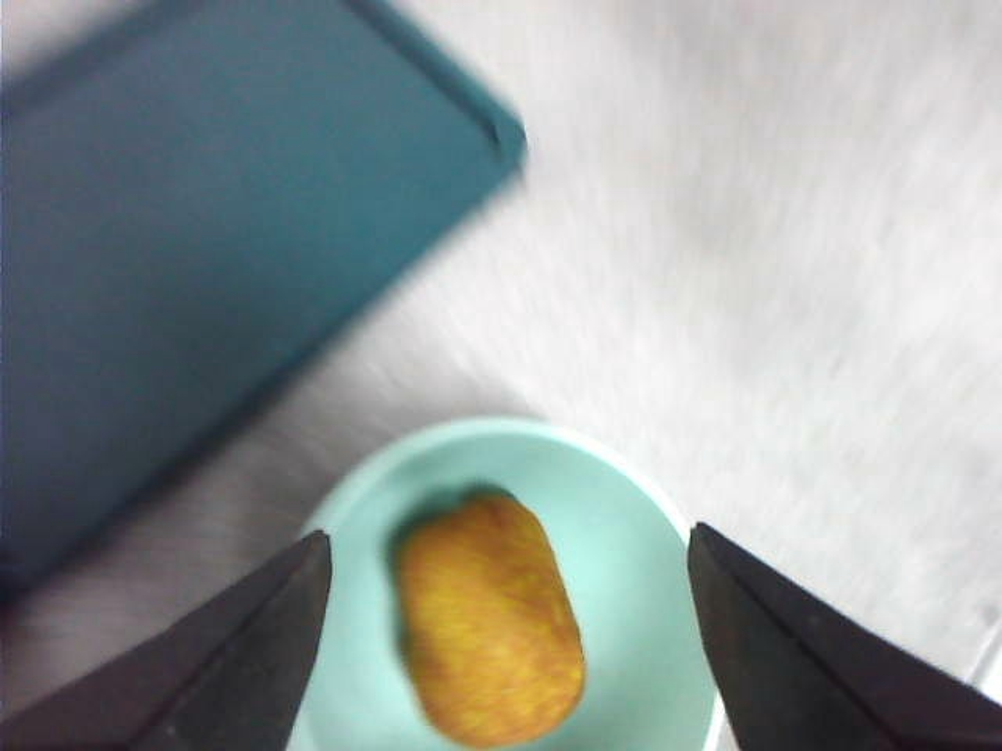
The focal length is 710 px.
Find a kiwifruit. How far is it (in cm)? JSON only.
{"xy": [489, 618], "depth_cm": 19.9}
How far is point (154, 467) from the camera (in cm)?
23.9
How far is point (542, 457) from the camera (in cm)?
22.0
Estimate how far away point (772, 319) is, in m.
0.299
